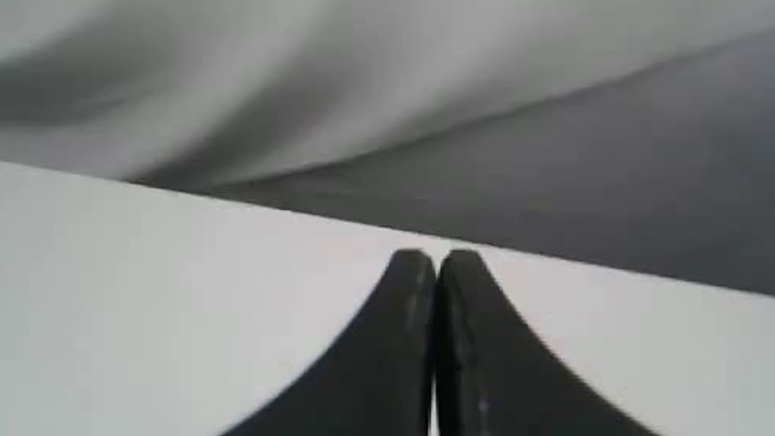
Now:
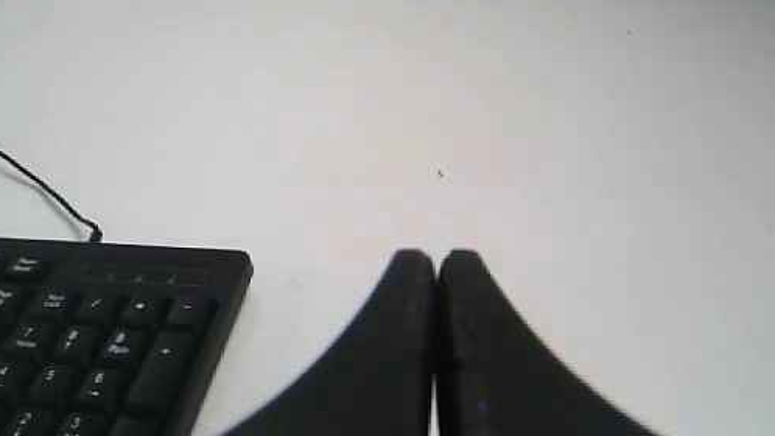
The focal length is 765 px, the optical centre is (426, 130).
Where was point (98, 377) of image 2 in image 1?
out of view
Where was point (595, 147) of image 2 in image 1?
out of view
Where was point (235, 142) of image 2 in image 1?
out of view
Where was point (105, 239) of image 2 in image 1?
out of view
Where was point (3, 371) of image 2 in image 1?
out of view
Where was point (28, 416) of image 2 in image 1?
out of view
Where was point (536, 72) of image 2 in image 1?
out of view
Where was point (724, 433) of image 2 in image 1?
out of view
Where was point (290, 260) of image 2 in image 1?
out of view
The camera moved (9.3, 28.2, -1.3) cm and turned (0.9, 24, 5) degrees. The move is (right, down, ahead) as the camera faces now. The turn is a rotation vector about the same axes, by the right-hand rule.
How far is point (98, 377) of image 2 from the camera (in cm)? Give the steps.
In image 1: out of view, so can't triangulate
Estimated depth ≈ 29.9 cm
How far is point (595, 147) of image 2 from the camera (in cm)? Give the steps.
In image 1: out of view, so can't triangulate
Estimated depth ≈ 46.2 cm
